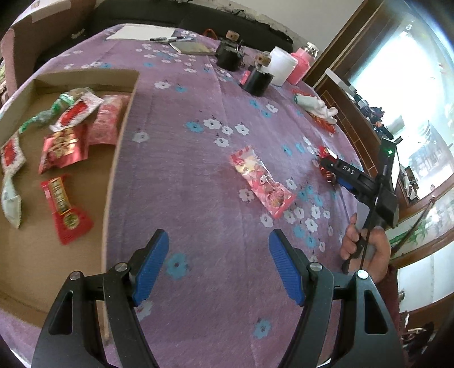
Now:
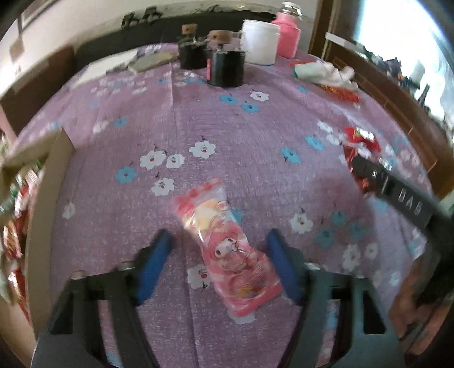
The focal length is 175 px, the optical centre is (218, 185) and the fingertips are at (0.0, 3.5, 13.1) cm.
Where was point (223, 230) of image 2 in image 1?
[262, 171]
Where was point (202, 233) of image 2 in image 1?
[251, 172]
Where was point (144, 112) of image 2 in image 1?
[199, 89]
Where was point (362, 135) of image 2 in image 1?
[329, 153]
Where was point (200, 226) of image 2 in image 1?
[249, 169]
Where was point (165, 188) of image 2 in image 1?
[223, 143]
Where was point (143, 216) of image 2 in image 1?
[211, 155]
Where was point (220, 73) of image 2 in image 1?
[252, 83]
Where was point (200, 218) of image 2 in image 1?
[248, 164]
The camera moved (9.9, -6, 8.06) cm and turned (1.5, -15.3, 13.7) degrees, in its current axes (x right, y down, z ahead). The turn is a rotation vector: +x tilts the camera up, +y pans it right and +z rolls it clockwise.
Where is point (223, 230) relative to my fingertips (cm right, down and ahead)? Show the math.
In image 1: (262, 171)
Lens distortion: small
Without the rotation = (262, 171) rotated by (-1.5, 15.3, -13.7) degrees = (311, 157)
Shift in x = 311 - 223 = 88 px
Pixels from centre = 311 - 218 = 93 px
Depth = (focal length × move right - pixels from centre × move ahead) / shift = (175 × 9.9 - 93 × 8.06) / 88 = (1732.5 - 749.58) / 88 = 982.92 / 88 = 11.2 cm
Right of the camera = (x - centre x) × depth / focal length = (223 - 218) × 11.2 / 175 = 0.3 cm
Down from the camera = (y - centre y) × depth / focal length = (230 - 185) × 11.2 / 175 = 2.9 cm
From the fingertips = (right, down, depth) - fingertips = (0.3, 2.9, 11.2) - (0.0, 3.5, 13.1) = (0.3, -0.6, -1.9) cm
Between the fingers? maybe
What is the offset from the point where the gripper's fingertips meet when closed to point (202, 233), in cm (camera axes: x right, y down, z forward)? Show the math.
In image 1: (251, 172)
Lens distortion: small
Without the rotation = (251, 172) rotated by (-1.5, 15.3, -13.7) degrees = (299, 162)
Shift in x = 299 - 202 = 97 px
Pixels from centre = 299 - 218 = 81 px
Depth = (focal length × move right - pixels from centre × move ahead) / shift = (175 × 9.9 - 81 × 8.06) / 97 = (1732.5 - 652.86) / 97 = 1079.64 / 97 = 11.1 cm
Right of the camera = (x - centre x) × depth / focal length = (202 - 218) × 11.1 / 175 = -1.0 cm
Down from the camera = (y - centre y) × depth / focal length = (233 - 185) × 11.1 / 175 = 3.0 cm
From the fingertips = (right, down, depth) - fingertips = (-1.0, 3.0, 11.1) - (0.0, 3.5, 13.1) = (-1.0, -0.5, -2.0) cm
Between the fingers? yes
